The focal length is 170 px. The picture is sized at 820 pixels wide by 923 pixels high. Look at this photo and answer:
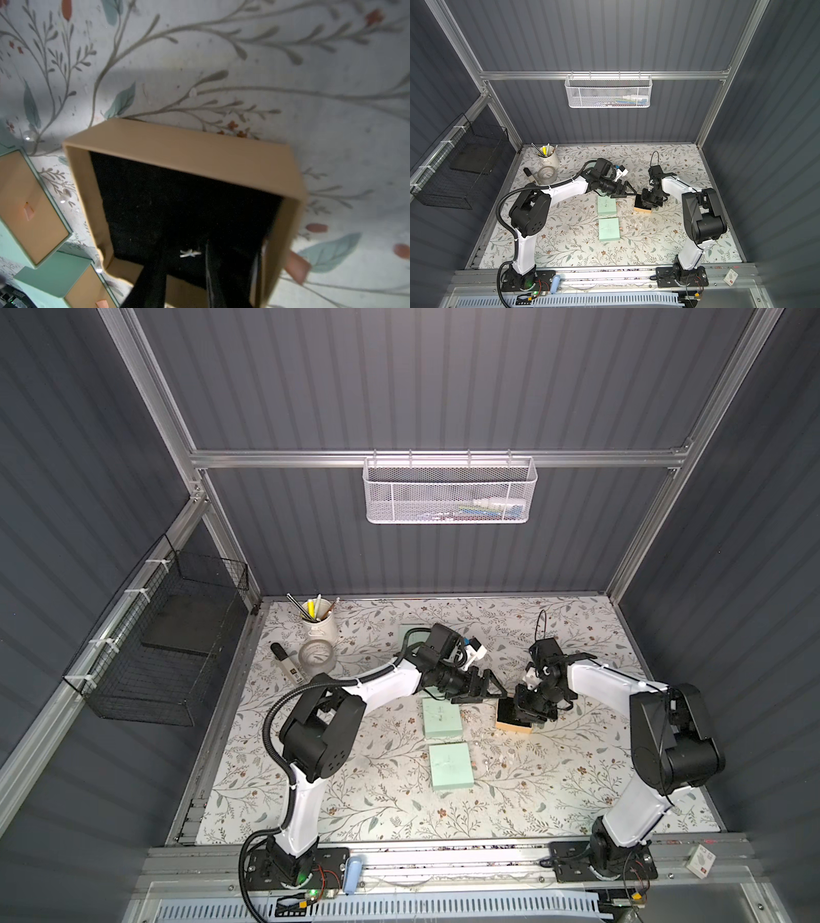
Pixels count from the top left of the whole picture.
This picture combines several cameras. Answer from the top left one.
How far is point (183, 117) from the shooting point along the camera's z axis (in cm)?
8.1

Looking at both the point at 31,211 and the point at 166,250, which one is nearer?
the point at 166,250

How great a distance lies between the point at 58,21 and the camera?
0.253 feet

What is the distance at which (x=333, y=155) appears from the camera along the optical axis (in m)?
0.072

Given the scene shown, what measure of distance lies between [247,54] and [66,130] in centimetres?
11.7

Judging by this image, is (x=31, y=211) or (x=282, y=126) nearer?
(x=282, y=126)

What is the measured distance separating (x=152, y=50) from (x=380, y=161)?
0.316 ft

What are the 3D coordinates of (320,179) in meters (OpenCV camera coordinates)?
(0.048, 0.010, 0.077)

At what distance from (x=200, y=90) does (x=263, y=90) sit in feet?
0.083

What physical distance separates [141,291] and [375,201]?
9.5cm

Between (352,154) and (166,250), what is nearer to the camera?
(352,154)

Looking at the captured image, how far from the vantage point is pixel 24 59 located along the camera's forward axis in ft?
0.301

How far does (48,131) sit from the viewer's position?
0.112m

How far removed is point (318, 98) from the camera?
0.214 feet

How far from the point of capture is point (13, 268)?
11.48 inches

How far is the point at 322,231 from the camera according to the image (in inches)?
3.42

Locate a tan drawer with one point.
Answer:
(183, 149)

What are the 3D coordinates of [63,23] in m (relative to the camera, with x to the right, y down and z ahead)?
(-0.069, -0.060, 0.077)
